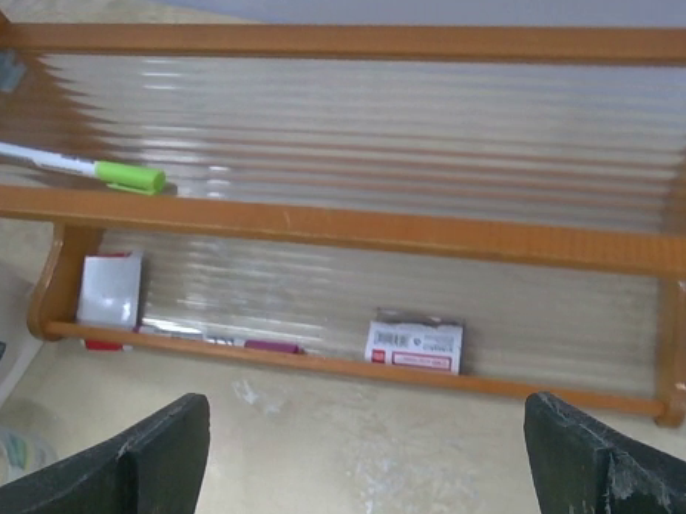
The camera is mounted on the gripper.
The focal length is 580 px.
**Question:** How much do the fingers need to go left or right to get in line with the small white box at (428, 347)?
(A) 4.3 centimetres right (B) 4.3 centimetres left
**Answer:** A

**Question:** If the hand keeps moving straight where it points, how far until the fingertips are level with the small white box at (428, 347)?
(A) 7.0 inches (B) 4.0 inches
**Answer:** A

